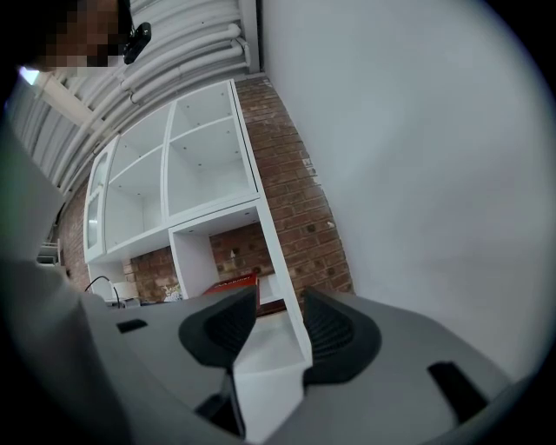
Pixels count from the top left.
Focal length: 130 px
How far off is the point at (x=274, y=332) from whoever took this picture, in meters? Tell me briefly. In camera coordinates, the point at (x=274, y=332) has a depth of 0.451 meters.
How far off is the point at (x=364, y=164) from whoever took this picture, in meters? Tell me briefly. In camera coordinates, the point at (x=364, y=164) has a depth of 0.356 meters.
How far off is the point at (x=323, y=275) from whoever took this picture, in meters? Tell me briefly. In camera coordinates, the point at (x=323, y=275) has a depth of 0.602 meters.
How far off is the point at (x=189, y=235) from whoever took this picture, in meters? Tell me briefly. In camera coordinates, the point at (x=189, y=235) has a depth of 0.392 meters.
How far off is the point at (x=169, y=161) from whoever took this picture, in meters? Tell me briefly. In camera coordinates, the point at (x=169, y=161) has a depth of 0.352 meters.
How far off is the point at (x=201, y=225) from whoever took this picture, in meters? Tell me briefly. In camera coordinates, the point at (x=201, y=225) has a depth of 0.340 meters.
